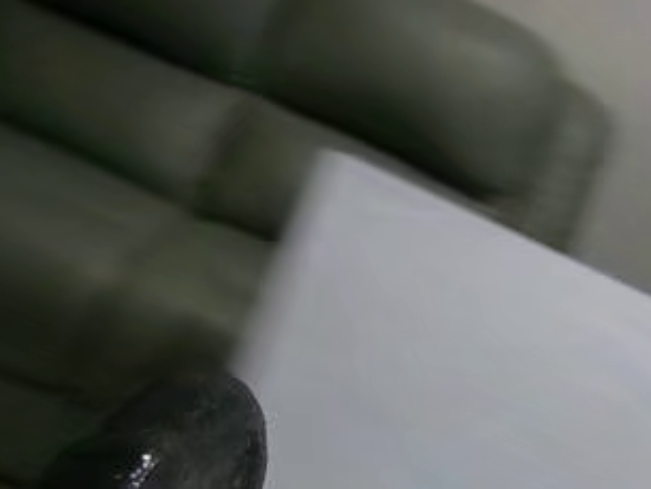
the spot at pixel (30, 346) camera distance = 40.4 inches
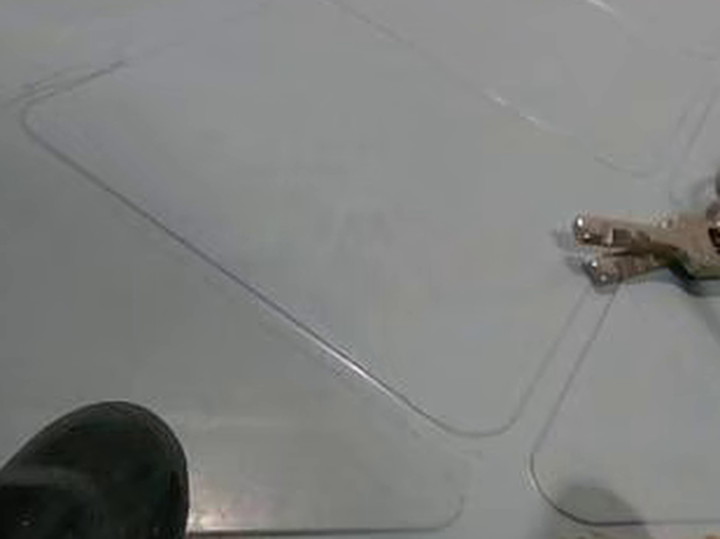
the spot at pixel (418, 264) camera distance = 6.8 inches
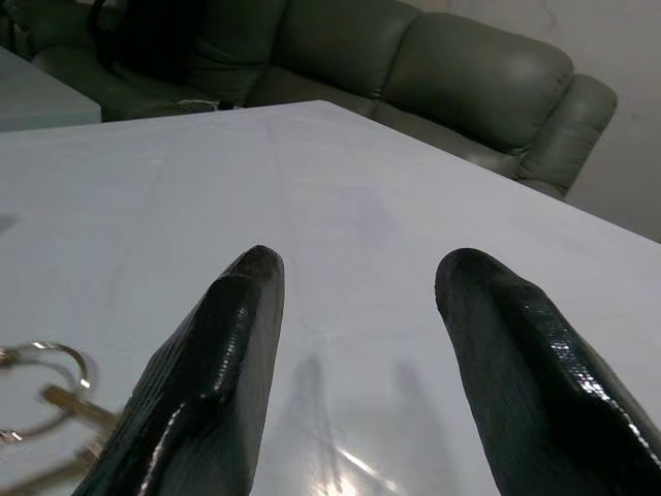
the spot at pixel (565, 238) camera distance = 18.8 inches
